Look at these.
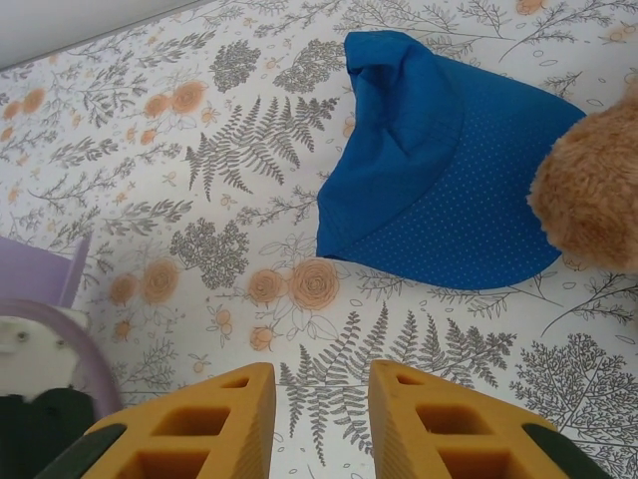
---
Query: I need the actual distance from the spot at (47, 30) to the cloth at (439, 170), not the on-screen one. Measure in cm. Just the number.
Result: 61.9
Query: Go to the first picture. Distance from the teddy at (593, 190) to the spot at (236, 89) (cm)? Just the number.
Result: 32.9
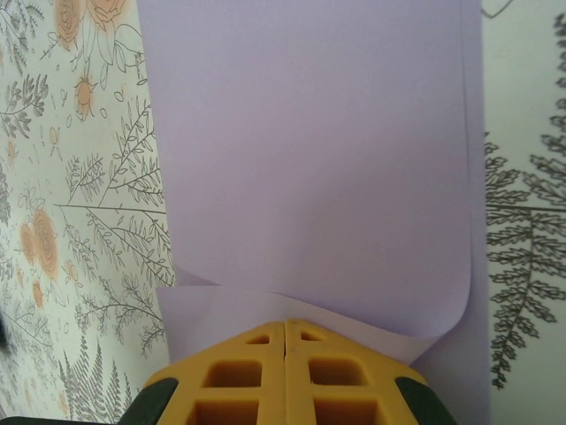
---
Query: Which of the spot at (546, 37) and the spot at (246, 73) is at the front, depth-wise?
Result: spot at (546, 37)
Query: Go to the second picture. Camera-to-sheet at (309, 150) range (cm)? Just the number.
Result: 8.3
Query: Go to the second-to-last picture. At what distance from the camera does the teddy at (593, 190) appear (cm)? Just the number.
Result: 15.1
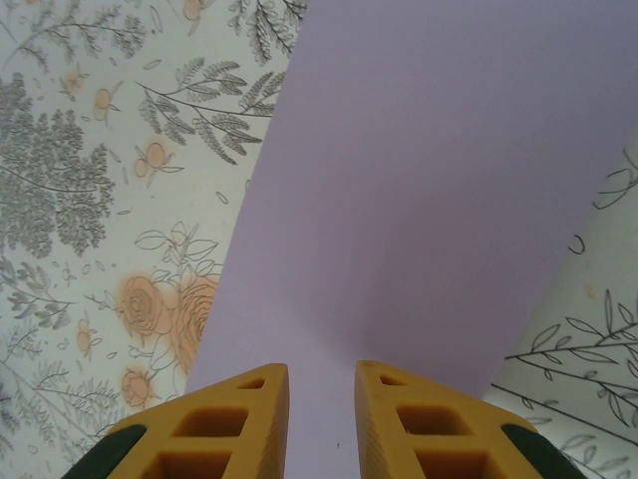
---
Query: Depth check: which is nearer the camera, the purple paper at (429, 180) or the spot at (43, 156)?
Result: purple paper at (429, 180)
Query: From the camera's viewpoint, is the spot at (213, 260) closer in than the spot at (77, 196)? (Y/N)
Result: Y
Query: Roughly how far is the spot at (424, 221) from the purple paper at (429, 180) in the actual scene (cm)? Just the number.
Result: 1.1
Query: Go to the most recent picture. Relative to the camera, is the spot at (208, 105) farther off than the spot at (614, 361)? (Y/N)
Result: Y
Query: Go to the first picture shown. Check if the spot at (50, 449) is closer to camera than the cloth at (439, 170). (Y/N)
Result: Y
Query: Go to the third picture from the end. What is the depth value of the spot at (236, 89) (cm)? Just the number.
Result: 38.7
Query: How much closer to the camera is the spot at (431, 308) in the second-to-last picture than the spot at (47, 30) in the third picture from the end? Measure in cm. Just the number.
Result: 48.9
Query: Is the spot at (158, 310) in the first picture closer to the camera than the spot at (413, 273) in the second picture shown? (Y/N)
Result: N
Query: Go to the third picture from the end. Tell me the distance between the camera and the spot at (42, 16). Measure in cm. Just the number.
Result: 53.9
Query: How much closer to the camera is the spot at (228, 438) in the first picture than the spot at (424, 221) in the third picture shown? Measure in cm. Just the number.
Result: 4.9
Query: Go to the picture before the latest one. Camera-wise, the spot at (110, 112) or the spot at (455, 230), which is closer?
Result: spot at (455, 230)
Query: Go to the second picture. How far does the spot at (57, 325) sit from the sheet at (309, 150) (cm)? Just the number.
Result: 23.6
